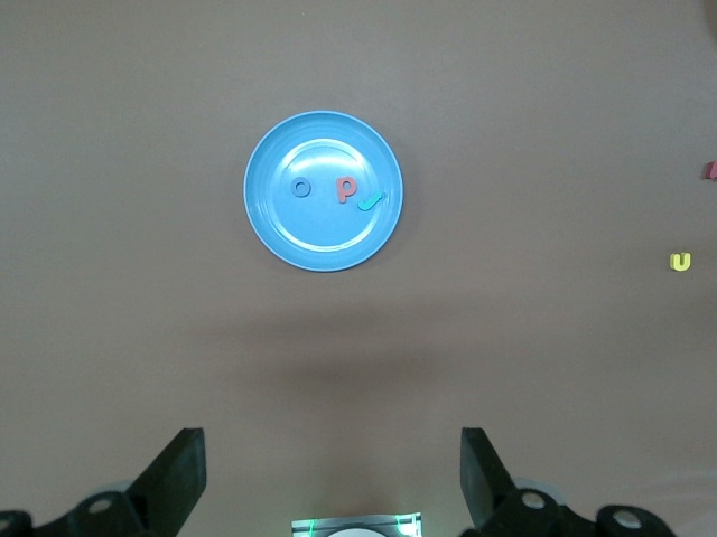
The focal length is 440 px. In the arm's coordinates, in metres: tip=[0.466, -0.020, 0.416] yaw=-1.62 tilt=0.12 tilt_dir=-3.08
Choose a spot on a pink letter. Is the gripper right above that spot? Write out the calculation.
Pink letter: pixel (342, 181)
Spot straight below the gripper: (349, 257)
Offset right in the picture ≈ -0.007 m
Offset up in the picture ≈ 0.097 m
Picture right, in the arm's axes = (cos(yaw), sin(yaw)) = (cos(-1.62), sin(-1.62)) = (-0.049, -0.999)
Picture up, in the arm's axes = (-sin(yaw), cos(yaw)) = (0.999, -0.049)
Move = offset right × picture right + offset up × picture up = -0.007 × (-0.049, -0.999) + 0.097 × (0.999, -0.049) = (0.097, 0.002) m
Goal = tip + move = (0.466, -0.020) + (0.097, 0.002) = (0.563, -0.018) m
Length of the move = √(0.097² + 0.002²) = 0.097 m
Lined up (within 0.02 m)? 0.097 ≥ 0.02, so no
